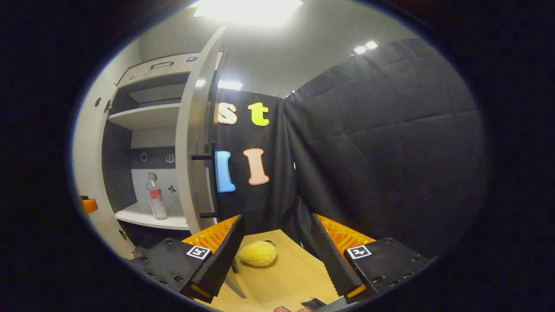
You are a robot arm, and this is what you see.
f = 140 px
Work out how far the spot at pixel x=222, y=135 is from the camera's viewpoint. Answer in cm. Approximately 90.8 cm
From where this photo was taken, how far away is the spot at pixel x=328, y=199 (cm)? Approximately 88.3 cm
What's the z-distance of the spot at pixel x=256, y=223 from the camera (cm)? Approximately 94.3 cm
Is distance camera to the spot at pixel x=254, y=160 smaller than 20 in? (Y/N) N
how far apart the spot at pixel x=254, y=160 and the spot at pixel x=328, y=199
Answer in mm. Approximately 634 mm
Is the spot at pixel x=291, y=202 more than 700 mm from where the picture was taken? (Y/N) Y
